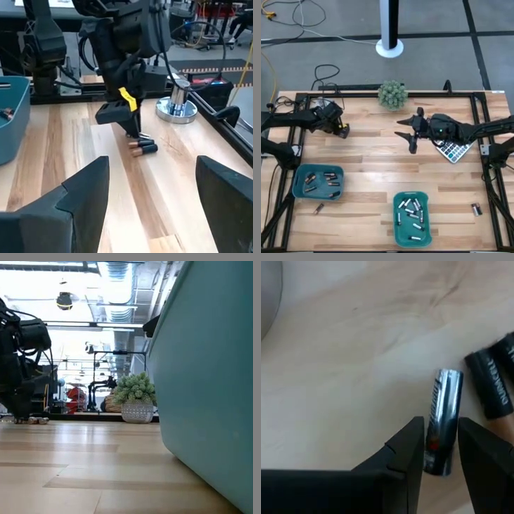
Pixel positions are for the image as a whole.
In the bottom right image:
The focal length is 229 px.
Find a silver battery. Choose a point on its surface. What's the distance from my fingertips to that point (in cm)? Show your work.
Where the fingertips would meet: pixel (441, 429), depth ≈ 11.0 cm
Silver battery: pixel (444, 419), depth ≈ 10.7 cm
Forward = object depth − fingertip depth = 10.7 − 11.0 = -0.3 cm
Right of the fingertips ≈ 0.1 cm
Down from the fingertips ≈ -0.5 cm
Straight-line distance = √(forward² + right² + down²) = √((-0.3)² + 0.1² + (-0.5)²) = 0.6 cm
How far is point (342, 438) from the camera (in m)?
0.115
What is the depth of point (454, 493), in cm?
11.7
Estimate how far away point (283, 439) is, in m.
0.113
